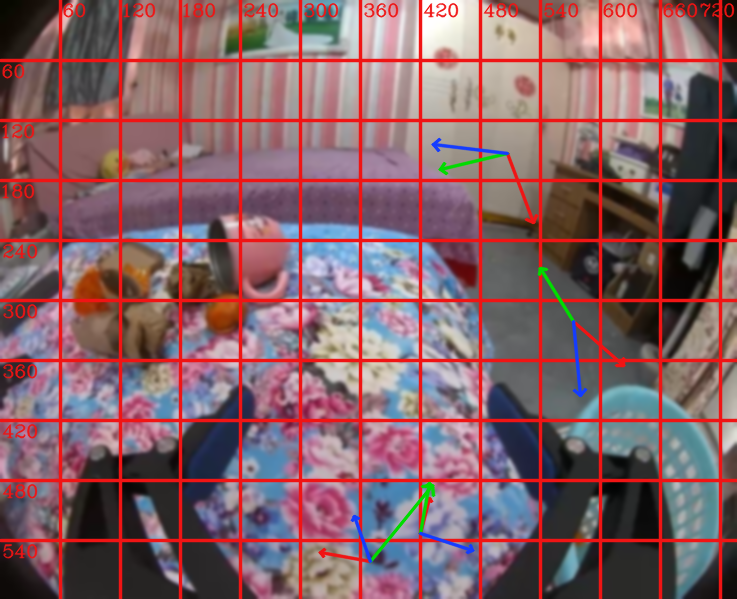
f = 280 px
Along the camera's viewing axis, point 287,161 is 1260 millimeters out.
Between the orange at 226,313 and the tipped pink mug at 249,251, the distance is 62 millimeters.
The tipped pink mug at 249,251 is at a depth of 239 millimeters.
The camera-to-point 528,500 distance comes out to 116 millimeters.
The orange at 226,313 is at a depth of 212 millimeters.
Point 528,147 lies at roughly 1985 millimeters from the camera.
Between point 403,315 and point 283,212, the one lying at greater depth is point 283,212.
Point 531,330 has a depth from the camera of 1090 millimeters.
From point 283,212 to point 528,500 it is 945 millimeters.
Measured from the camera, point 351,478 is 129 millimeters away.
